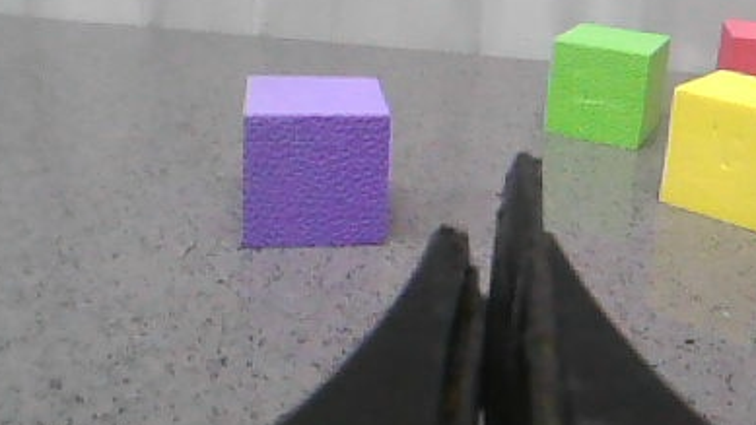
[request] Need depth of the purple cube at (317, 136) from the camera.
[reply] 15.5 inches
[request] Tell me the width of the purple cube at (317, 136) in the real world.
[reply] 2.3 inches
